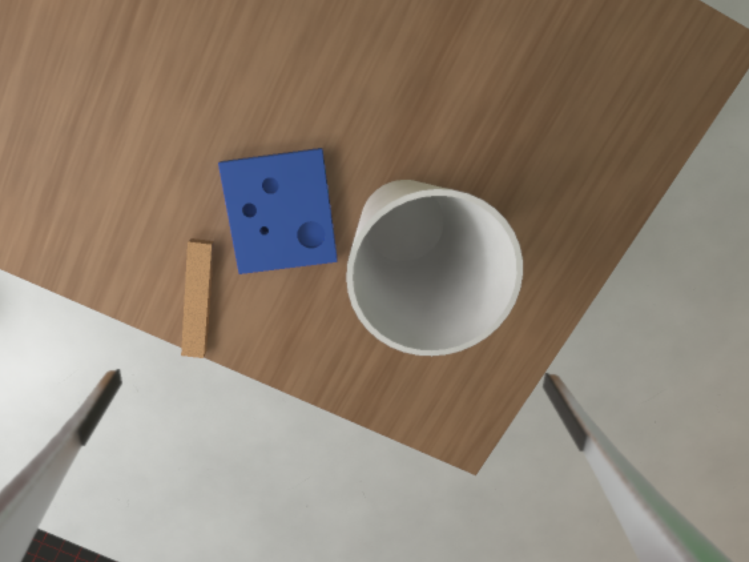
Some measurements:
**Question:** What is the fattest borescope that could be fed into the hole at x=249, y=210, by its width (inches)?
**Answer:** 0.4

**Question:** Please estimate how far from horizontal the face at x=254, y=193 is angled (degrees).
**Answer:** 1

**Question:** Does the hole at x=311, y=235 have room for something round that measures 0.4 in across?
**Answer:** yes

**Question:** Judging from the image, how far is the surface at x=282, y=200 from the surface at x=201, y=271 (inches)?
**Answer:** 3.0

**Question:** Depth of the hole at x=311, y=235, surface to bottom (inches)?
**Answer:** 0.2

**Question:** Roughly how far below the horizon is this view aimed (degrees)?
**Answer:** 70

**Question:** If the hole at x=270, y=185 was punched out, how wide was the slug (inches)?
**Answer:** 0.4

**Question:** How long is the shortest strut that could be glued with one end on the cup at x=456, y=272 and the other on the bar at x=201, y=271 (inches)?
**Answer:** 4.0

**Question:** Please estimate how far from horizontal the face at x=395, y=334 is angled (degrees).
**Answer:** 82

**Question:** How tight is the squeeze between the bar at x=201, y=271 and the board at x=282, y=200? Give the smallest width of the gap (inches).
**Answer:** 0.6

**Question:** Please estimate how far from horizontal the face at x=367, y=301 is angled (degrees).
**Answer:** 83

